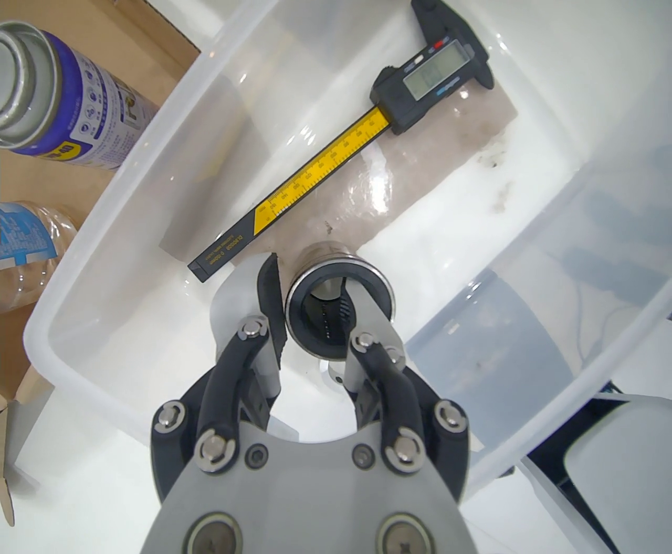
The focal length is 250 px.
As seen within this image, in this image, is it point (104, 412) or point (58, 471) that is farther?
point (58, 471)

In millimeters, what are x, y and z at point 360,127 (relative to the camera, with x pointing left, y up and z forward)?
(-26, 94, 153)

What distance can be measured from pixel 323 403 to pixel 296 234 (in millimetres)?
142

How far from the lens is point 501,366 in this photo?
13.8 centimetres

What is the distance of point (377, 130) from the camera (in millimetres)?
154

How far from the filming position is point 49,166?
15.9 centimetres

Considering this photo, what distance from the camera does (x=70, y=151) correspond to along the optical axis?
0.298 feet

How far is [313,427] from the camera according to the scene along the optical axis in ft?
0.711

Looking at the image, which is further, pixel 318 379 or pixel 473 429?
pixel 318 379

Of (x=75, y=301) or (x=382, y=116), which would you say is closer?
(x=75, y=301)

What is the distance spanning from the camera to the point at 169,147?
0.079 metres

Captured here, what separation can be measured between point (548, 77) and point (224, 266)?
26.2cm

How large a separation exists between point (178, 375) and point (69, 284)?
141 mm

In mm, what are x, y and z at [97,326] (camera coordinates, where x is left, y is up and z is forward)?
(102, -22, 112)

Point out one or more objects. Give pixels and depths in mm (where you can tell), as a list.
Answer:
- digital caliper (326, 167): 158 mm
- linear bearing (328, 250)
- spray can (67, 104): 77 mm

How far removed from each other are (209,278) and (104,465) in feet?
0.750

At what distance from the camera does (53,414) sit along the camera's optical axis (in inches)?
8.19

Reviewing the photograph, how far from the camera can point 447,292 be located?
0.190m
